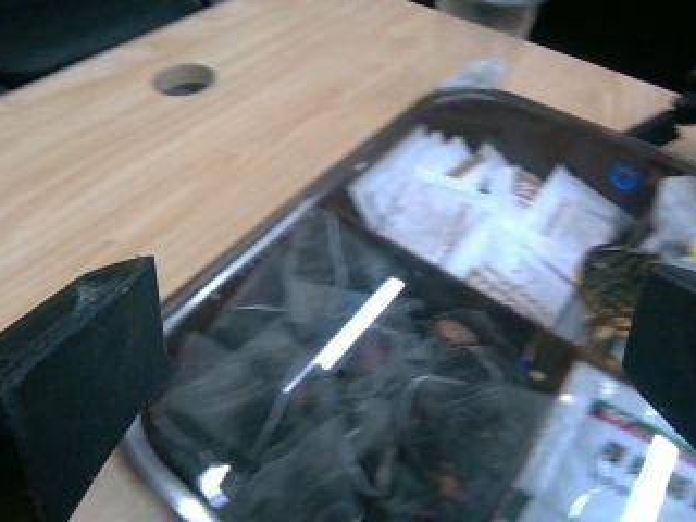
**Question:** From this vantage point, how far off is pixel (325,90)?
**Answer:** I'd estimate 37.2 cm.

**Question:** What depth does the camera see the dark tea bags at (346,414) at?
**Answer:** 15.4 cm from the camera.

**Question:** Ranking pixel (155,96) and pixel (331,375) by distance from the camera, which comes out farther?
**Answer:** pixel (155,96)

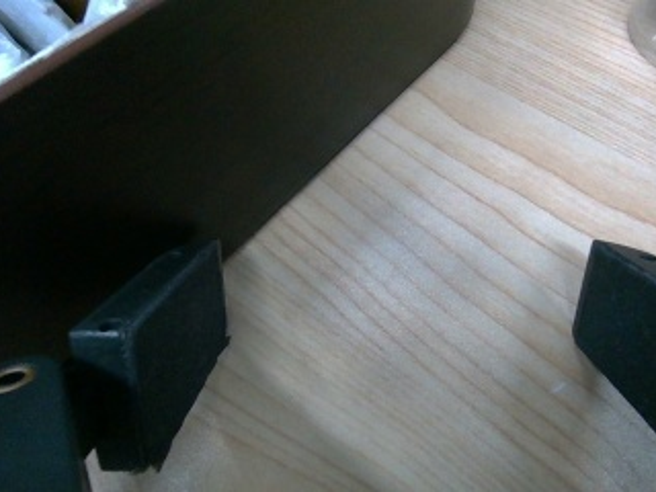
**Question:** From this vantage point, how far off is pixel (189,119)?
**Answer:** I'd estimate 7.4 cm.

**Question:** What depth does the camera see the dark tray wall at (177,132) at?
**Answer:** 7.4 cm from the camera.

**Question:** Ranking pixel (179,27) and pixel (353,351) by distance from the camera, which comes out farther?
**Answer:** pixel (353,351)

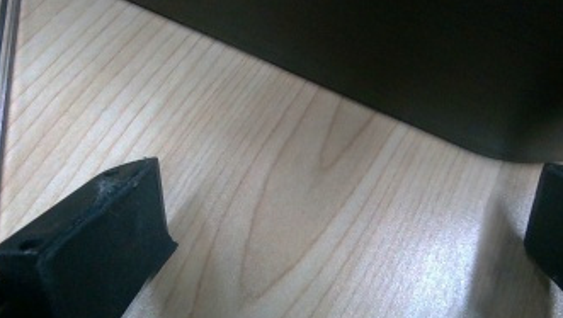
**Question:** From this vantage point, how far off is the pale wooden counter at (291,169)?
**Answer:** I'd estimate 10.3 cm.

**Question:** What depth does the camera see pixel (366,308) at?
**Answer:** 8.7 cm from the camera.

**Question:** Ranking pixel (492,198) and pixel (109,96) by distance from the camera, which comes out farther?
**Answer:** pixel (109,96)

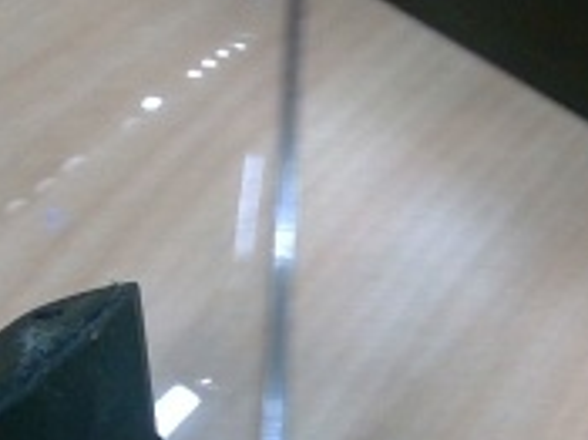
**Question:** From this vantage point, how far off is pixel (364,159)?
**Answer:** I'd estimate 15.7 cm.

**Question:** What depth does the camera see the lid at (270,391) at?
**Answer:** 13.3 cm from the camera.

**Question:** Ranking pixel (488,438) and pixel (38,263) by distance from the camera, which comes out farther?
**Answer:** pixel (38,263)

